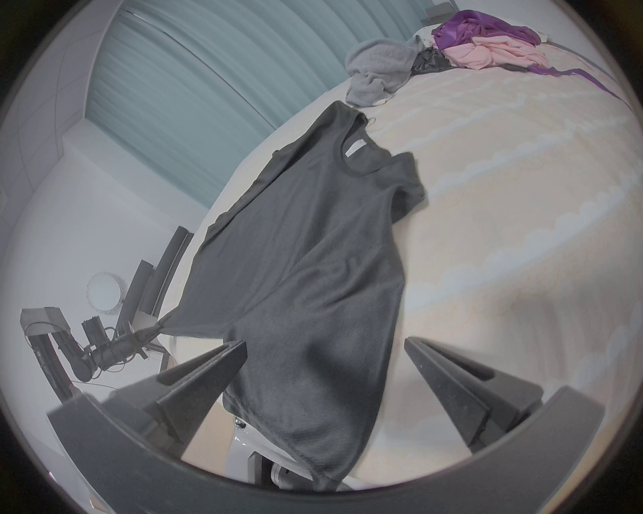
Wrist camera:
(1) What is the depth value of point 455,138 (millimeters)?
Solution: Approximately 123 millimeters.
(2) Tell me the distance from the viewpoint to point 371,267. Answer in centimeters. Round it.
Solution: It's about 12 centimeters away.
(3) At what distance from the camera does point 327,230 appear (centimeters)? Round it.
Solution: About 17 centimeters.
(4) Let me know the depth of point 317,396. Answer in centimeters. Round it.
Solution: I'd say 9 centimeters.
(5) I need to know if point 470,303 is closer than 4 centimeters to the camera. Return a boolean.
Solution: False
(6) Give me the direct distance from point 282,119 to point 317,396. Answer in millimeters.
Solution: About 1786 millimeters, straight-line.
